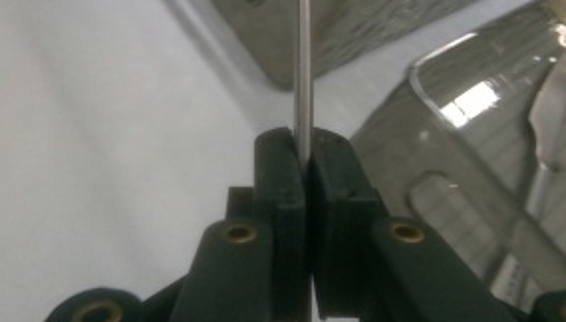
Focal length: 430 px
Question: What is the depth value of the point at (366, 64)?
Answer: 10.2 inches

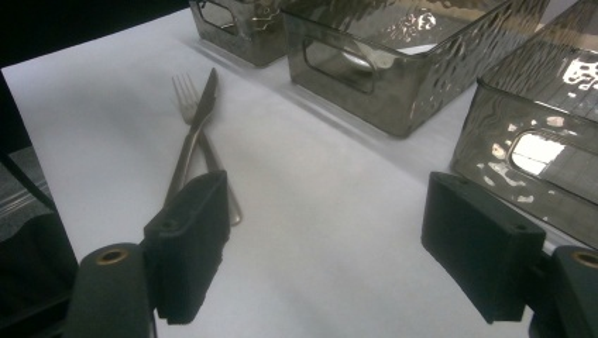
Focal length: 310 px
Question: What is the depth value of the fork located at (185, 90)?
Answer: 13.7 inches

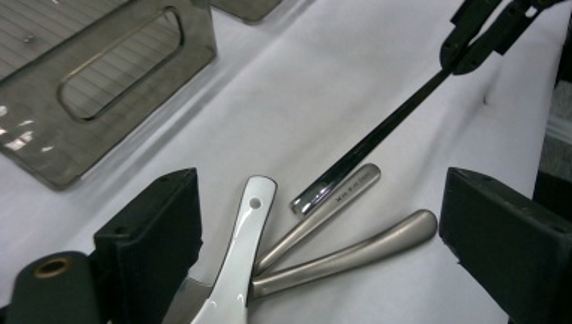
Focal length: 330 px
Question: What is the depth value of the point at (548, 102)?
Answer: 9.7 inches

